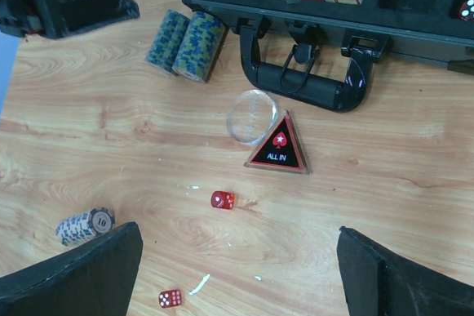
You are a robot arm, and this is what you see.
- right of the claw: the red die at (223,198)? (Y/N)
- N
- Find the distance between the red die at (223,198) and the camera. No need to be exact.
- Looks like 35 cm.
